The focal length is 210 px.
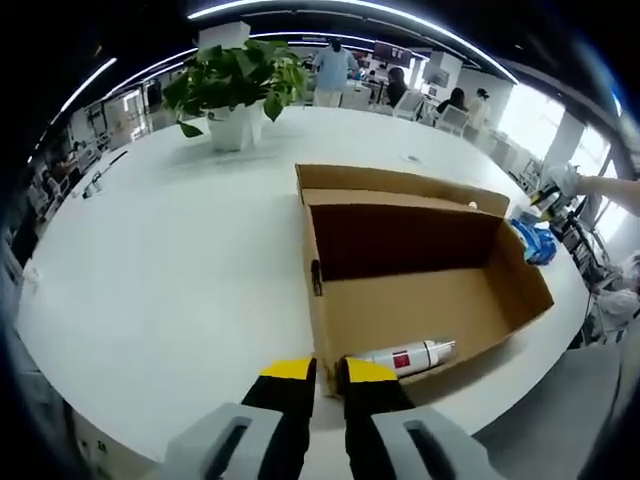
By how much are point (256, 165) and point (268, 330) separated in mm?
349

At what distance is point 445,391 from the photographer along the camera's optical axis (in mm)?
169

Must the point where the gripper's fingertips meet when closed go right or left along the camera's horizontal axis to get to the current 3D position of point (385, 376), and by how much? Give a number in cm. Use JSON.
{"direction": "right", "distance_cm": 2.8}

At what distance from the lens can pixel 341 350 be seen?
7.52 inches

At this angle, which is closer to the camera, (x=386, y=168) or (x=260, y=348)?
(x=260, y=348)

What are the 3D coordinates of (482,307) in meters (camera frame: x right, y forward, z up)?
(0.216, 0.236, -0.068)

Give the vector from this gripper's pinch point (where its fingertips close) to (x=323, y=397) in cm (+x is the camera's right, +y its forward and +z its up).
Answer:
(-0.3, 4.0, -7.6)

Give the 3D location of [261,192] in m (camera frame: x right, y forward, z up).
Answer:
(-0.118, 0.338, 0.116)

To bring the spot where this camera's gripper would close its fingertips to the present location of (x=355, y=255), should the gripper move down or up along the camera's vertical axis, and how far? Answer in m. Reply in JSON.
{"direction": "up", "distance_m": 0.055}

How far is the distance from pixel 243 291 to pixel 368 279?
146 millimetres

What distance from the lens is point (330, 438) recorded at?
14.0cm

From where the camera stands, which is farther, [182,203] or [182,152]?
[182,152]

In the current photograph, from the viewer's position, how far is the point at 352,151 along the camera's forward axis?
484 millimetres

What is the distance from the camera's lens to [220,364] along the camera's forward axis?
17.0 cm

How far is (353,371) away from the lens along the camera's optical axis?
0.289 ft

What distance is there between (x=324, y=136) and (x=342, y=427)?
0.64 metres

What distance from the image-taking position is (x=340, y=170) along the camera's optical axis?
31.8 cm

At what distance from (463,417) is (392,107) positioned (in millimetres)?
2732

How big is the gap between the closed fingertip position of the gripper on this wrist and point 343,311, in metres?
0.10

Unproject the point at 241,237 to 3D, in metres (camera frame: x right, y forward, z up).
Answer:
(-0.121, 0.272, 0.030)

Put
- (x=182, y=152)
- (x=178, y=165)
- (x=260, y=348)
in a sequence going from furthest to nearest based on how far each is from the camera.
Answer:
1. (x=182, y=152)
2. (x=178, y=165)
3. (x=260, y=348)

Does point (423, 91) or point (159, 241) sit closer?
point (159, 241)

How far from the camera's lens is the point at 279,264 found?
251 millimetres

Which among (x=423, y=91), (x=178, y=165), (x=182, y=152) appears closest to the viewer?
(x=178, y=165)

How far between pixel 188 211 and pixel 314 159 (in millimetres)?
285

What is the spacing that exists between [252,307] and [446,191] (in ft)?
1.30

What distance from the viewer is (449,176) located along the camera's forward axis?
1.598 ft
